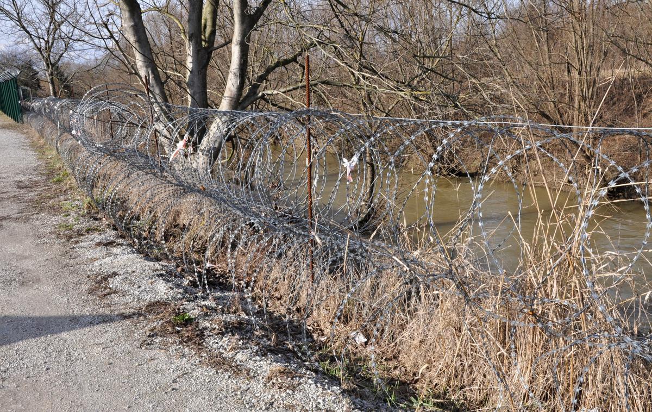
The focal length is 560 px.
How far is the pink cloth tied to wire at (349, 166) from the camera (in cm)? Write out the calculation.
Edge pixels: (352, 157), (352, 181)
Physical span ≈ 16.6 cm
Apparent span = 181 - 157 = 24 px
Distance = focal length × physical span / apparent span = 560 × 16.6 / 24 = 387.3 cm
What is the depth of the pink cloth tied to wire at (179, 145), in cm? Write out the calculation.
Edge pixels: (188, 138), (169, 160)
Physical span ≈ 29.2 cm
Apparent span = √((188 - 169)² + (160 - 138)²) = 29 px
Distance = focal length × physical span / apparent span = 560 × 29.2 / 29 = 563.9 cm
